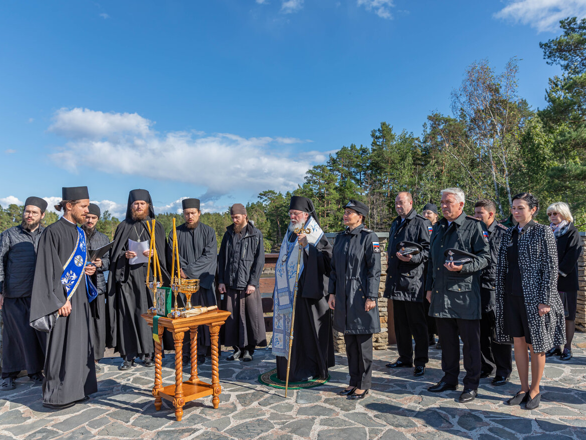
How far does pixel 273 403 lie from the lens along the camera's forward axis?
4367mm

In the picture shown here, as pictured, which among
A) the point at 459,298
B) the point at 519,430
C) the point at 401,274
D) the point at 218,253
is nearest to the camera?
the point at 519,430

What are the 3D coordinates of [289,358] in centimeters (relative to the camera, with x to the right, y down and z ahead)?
(-4, 156, 451)

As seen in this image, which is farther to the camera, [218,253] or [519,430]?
[218,253]

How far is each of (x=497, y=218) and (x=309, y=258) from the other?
27827 millimetres

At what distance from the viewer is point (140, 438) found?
359cm

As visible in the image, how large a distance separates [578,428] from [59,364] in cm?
514

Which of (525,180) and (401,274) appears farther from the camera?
(525,180)

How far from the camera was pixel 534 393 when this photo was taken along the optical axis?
4068mm

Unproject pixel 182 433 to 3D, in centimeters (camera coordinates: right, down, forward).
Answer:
(-100, 195, 366)

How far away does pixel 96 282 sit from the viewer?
5612 millimetres

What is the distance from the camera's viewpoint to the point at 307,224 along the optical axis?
5008 mm

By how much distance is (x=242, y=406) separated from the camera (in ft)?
14.1

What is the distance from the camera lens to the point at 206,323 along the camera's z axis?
164 inches

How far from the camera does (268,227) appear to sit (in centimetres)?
4897

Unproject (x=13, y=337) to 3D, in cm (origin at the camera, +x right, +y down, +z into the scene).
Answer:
(-368, 154, 527)

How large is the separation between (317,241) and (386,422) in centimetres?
215

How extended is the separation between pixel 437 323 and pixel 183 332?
2.79 metres

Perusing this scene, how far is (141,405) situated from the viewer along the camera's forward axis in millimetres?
4401

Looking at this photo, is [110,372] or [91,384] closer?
[91,384]

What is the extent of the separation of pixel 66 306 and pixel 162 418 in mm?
1577

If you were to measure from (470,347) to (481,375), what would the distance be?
1007 millimetres

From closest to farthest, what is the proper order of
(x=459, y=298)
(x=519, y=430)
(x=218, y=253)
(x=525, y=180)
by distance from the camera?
(x=519, y=430), (x=459, y=298), (x=218, y=253), (x=525, y=180)
